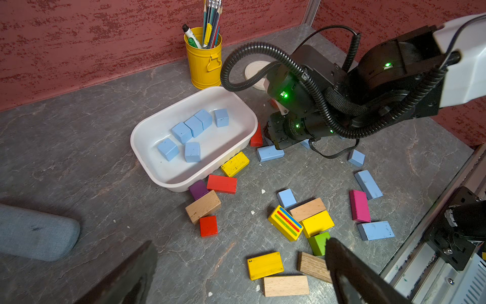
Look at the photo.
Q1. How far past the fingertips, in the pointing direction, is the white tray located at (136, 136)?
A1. 25.1 cm

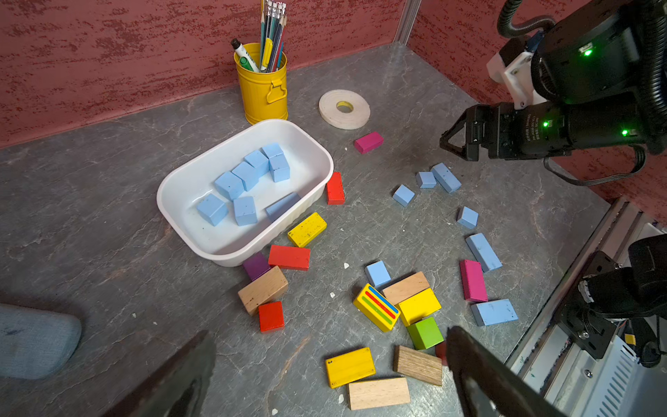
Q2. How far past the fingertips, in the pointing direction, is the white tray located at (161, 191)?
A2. 23.2 cm

